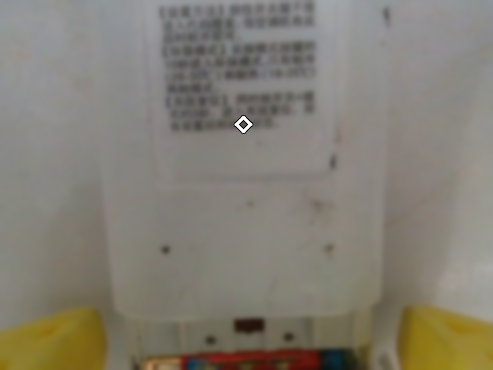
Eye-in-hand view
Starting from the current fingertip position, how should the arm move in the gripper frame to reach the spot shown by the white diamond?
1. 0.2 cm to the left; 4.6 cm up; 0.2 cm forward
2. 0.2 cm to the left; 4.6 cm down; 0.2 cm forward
1

